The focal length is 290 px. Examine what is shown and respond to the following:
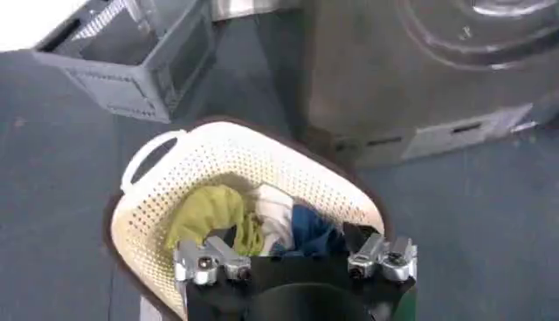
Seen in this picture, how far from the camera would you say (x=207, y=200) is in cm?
53.1

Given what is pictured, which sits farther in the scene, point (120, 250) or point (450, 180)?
point (450, 180)

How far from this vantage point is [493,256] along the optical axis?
501mm

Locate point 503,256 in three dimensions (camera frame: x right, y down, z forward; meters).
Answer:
(0.395, 0.167, 0.500)

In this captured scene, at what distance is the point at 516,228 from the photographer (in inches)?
20.60

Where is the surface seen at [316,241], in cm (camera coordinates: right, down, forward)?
(6.5, 13.5, 48.3)

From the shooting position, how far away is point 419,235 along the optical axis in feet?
1.76

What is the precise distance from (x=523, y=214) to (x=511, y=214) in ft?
0.07

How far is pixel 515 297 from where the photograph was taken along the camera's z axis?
18.25 inches

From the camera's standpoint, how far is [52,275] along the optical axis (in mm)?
541

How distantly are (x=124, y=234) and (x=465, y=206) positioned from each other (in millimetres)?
613

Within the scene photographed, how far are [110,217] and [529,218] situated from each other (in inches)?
28.57

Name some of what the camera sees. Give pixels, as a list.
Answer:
- white laundry basket (167, 188)

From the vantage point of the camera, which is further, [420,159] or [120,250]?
[420,159]

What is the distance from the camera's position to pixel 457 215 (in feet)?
1.81

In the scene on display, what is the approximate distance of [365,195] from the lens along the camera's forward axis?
0.40 metres

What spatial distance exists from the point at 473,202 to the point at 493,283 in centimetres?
15.0

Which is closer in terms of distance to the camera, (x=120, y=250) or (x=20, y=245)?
(x=120, y=250)
